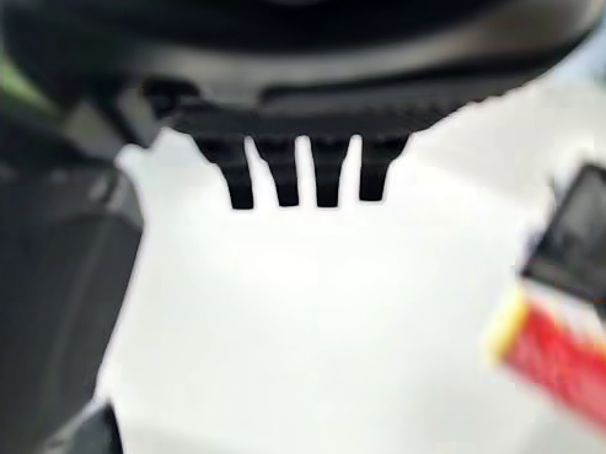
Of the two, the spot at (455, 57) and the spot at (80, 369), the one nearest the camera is the spot at (455, 57).
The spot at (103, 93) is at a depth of 60 millimetres.
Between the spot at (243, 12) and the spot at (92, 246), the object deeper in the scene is the spot at (92, 246).
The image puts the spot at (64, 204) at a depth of 67 millimetres.
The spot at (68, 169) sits 67 millimetres from the camera.
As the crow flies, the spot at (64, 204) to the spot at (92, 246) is 10 millimetres.
